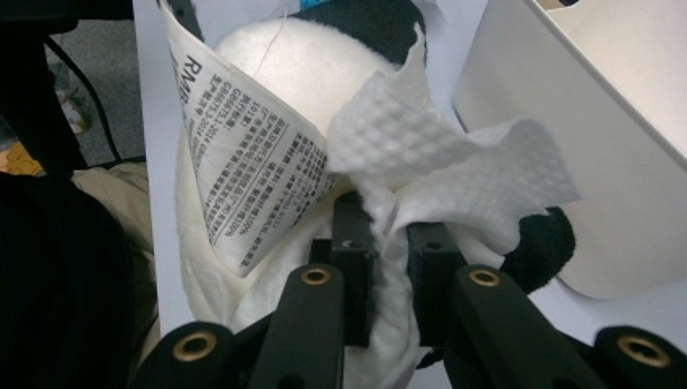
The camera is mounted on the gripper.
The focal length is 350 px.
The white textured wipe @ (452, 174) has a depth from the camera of 9.3 cm.
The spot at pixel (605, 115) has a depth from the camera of 20.7 cm.
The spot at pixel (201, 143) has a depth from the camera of 8.8 cm.
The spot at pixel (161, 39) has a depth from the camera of 41.6 cm.
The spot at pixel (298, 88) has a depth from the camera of 11.2 cm.
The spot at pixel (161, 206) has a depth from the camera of 30.8 cm.
